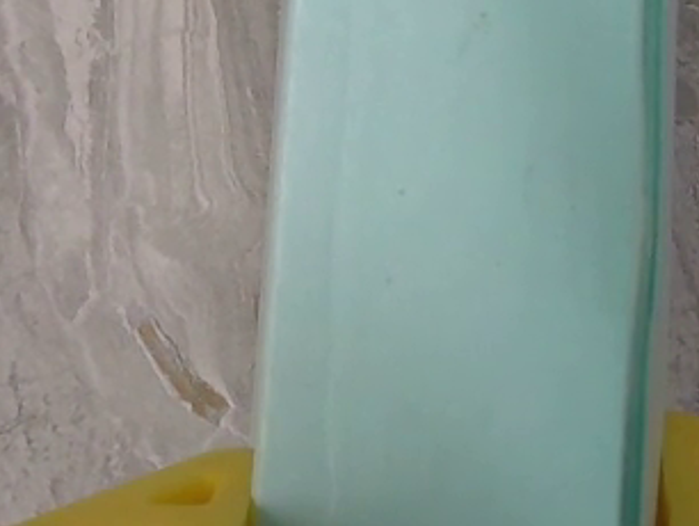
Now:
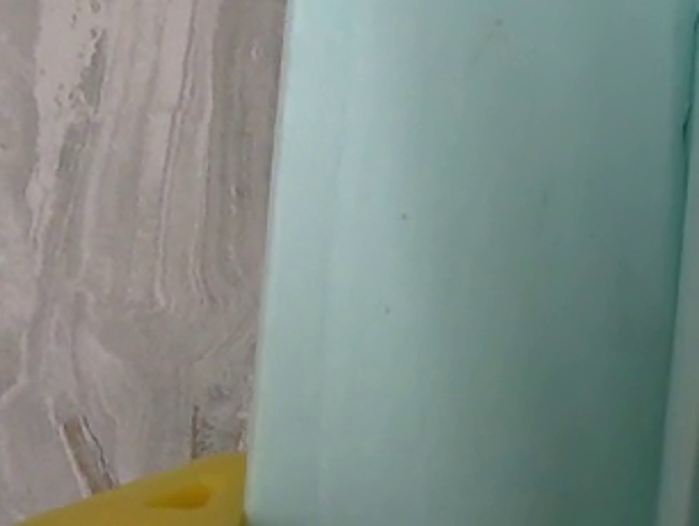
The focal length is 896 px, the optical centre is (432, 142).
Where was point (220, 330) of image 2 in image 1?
[264, 221]
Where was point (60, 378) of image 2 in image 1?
[127, 287]
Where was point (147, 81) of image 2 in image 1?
[153, 10]
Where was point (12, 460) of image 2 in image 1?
[98, 369]
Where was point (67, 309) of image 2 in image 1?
[121, 225]
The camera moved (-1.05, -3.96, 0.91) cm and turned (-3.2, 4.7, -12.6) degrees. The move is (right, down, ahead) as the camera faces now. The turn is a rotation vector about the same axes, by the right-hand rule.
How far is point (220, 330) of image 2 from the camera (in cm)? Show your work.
Same point in image 1: (264, 221)
Lens distortion: small
Corrected for the turn = (264, 221) rotated by (3.2, -4.7, 12.6) degrees = (180, 125)
Parallax in y = 125 - 330 = -205 px
Pixels from centre = 125 - 142 = -17 px
Depth = (focal length * move down - pixels from centre * move ahead) / parallax = (896 * (-3.96) - (-17) * 0.91) / (-205) = (-3548.16 - (-15.47)) / (-205) = -3532.69 / (-205) = 17.2 cm
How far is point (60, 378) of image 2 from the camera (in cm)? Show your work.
Same point in image 1: (127, 287)
Lens distortion: small
Corrected for the turn = (127, 287) rotated by (3.2, -4.7, 12.6) degrees = (25, 160)
Parallax in y = 160 - 378 = -218 px
Pixels from centre = 160 - 142 = 18 px
Depth = (focal length * move down - pixels from centre * move ahead) / parallax = (896 * (-3.96) - 18 * 0.91) / (-218) = (-3548.16 - 16.38) / (-218) = -3564.54 / (-218) = 16.4 cm
